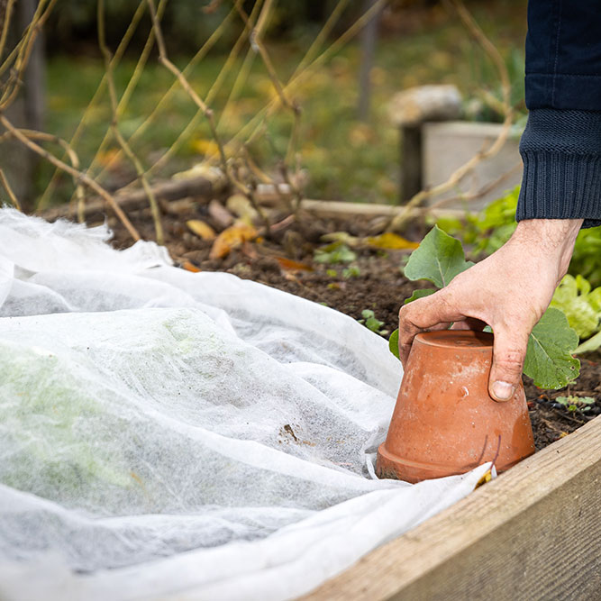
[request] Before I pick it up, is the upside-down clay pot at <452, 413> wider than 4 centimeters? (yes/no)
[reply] Yes.
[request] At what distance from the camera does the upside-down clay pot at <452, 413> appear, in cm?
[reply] 91.2 centimeters.
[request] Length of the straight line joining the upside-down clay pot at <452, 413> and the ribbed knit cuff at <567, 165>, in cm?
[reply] 18.6 centimeters.
